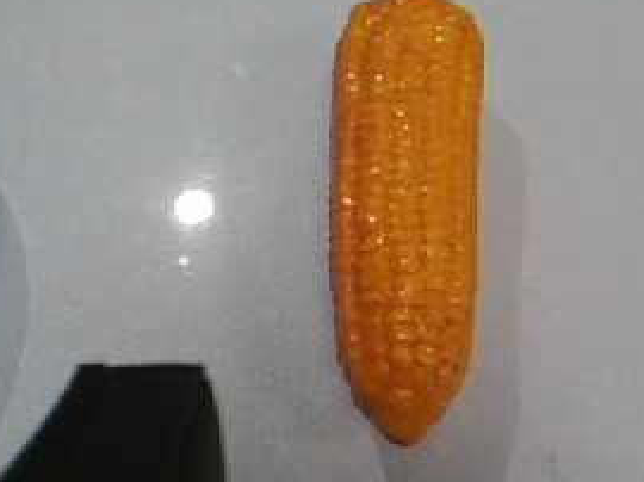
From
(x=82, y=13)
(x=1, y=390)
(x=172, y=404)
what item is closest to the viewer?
(x=172, y=404)

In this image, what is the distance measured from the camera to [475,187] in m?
0.324

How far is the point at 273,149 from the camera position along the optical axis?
0.374 metres

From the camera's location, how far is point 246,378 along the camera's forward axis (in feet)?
1.115

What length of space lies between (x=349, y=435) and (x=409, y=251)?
0.056 m

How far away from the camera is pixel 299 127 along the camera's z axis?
1.236 feet

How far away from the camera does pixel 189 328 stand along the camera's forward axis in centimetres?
34.9

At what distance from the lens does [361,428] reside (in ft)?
1.078

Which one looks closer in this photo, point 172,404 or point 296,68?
point 172,404

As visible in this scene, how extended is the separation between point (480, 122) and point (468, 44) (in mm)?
24

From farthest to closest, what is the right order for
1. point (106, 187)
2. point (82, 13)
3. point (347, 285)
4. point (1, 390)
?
point (82, 13)
point (106, 187)
point (1, 390)
point (347, 285)

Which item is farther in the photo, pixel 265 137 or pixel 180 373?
pixel 265 137

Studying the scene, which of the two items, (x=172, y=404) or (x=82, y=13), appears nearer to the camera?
(x=172, y=404)

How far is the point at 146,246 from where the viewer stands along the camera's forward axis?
36.4 cm

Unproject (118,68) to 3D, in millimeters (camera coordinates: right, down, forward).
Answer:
(-68, -58, 397)

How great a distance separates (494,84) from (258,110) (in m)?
0.077

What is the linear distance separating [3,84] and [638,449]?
234 millimetres

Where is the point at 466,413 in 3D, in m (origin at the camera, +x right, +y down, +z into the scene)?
(0.040, 0.047, 0.326)

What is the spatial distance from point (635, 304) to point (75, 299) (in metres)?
0.164

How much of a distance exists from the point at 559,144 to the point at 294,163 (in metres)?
0.084

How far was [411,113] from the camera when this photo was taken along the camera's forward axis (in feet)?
1.064

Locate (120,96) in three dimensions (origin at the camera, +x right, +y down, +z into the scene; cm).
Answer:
(-6.6, -4.8, 39.1)

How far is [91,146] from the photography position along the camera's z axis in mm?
383
